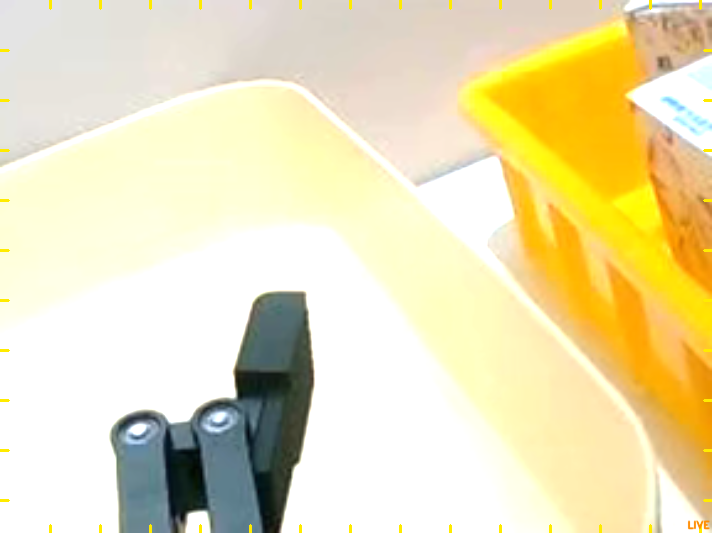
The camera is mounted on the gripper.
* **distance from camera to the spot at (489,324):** 300 millimeters
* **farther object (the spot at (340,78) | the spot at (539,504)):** the spot at (340,78)
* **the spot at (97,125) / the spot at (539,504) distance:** 255 millimeters
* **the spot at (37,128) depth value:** 463 millimeters
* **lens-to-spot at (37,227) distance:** 467 millimeters
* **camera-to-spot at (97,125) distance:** 469 millimeters
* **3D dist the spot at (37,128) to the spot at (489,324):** 245 millimeters
